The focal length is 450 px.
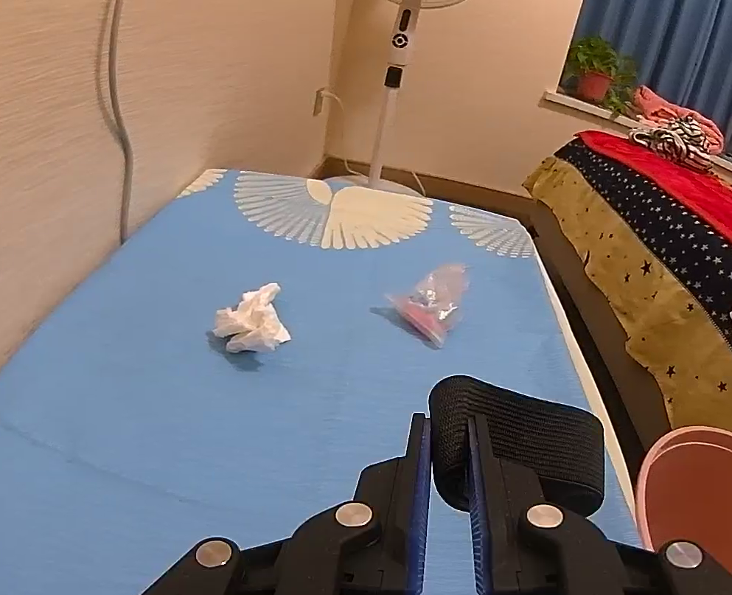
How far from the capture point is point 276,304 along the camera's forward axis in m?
0.396

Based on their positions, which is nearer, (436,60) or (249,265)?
(249,265)

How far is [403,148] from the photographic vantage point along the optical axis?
160.6 centimetres

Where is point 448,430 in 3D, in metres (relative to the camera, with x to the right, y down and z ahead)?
(0.021, 0.034, 0.113)

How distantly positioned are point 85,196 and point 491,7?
1467mm

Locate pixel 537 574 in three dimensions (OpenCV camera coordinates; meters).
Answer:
(0.026, 0.046, 0.061)

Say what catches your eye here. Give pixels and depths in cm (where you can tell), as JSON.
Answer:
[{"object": "blue cloth", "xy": [119, 409], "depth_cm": 27.0}, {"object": "small clear plastic bag", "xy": [433, 302]}, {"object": "black elastic band", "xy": [525, 450]}, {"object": "crumpled white tissue", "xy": [252, 322], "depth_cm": 32.5}]

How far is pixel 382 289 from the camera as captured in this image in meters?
0.441

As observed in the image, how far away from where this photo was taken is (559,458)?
112 mm

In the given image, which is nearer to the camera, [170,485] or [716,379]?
[170,485]

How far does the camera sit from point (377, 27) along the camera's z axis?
4.568 feet

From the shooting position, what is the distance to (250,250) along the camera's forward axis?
1.549 ft

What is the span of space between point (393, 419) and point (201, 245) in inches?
11.23

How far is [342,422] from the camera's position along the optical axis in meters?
0.294

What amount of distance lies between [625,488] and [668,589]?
0.851 feet

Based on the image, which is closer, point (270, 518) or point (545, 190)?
point (270, 518)

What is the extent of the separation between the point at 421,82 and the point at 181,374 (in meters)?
1.451

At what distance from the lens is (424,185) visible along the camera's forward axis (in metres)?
1.641
